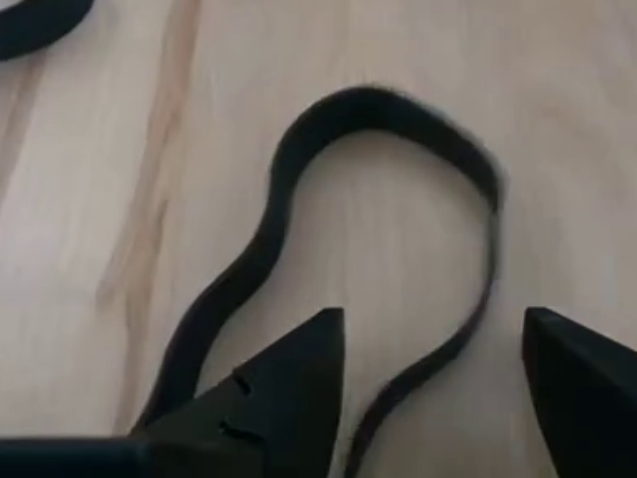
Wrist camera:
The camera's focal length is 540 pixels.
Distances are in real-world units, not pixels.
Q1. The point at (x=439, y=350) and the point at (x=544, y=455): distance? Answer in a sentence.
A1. Taking depth into account, the point at (x=439, y=350) and the point at (x=544, y=455) are 2.9cm apart.

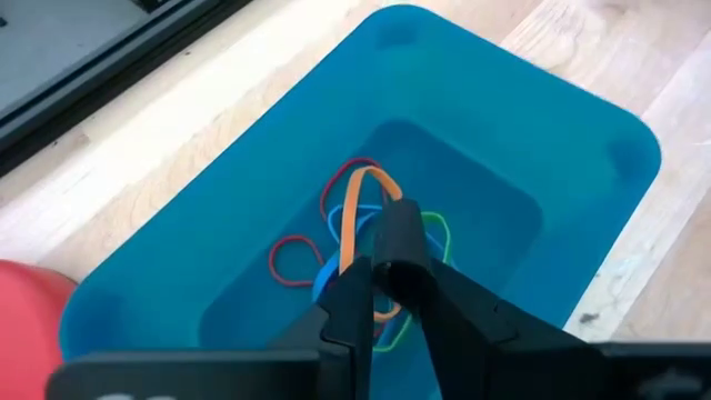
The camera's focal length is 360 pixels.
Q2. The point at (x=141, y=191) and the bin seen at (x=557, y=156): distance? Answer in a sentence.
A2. Taking depth into account, the point at (x=141, y=191) and the bin seen at (x=557, y=156) are 21.8cm apart.

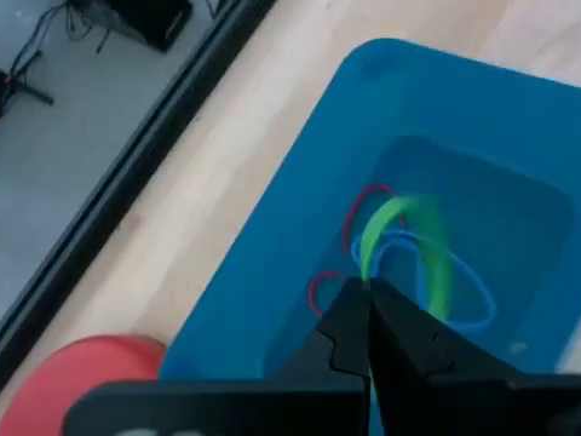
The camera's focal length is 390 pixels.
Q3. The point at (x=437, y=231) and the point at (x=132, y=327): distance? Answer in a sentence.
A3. Taking depth into account, the point at (x=437, y=231) and the point at (x=132, y=327) are 20.2cm apart.

